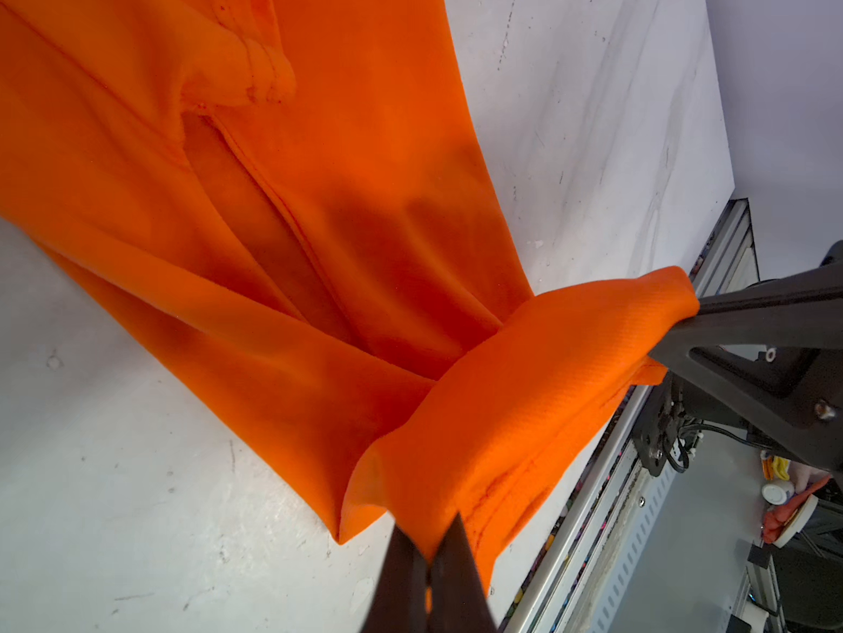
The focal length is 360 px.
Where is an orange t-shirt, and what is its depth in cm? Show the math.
Location: (232, 154)
Edges: (152, 352), (447, 28)
Size in the image = sqrt((447 - 152)^2 + (352 - 28)^2) = 438 px
Real size ≈ 18.9 cm
Distance = focal length * real size / size in the image = 360 * 18.9 / 438 = 15.5 cm
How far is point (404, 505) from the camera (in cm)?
8.2
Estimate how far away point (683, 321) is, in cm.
15.0
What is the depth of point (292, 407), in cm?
16.0
